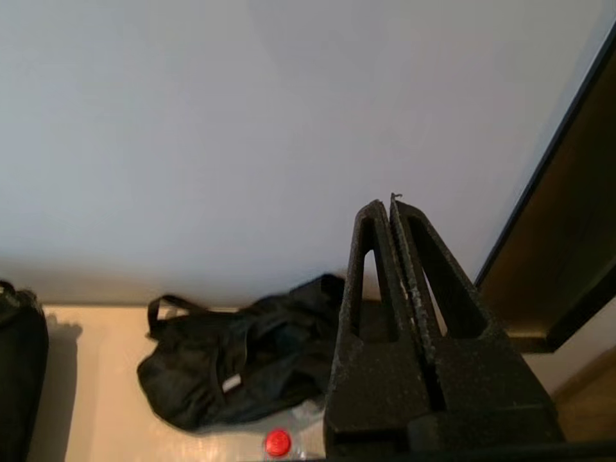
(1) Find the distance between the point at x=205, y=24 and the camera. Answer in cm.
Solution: 44.4 cm.
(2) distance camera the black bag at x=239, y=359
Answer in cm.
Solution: 73.0 cm.
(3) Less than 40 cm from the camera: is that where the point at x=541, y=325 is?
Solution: Nope.
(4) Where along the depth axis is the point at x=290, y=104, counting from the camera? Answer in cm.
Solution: 51.2 cm.
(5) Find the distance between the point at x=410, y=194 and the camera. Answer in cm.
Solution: 61.4 cm.
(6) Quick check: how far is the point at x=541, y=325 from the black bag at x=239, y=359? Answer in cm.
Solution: 72.5 cm.
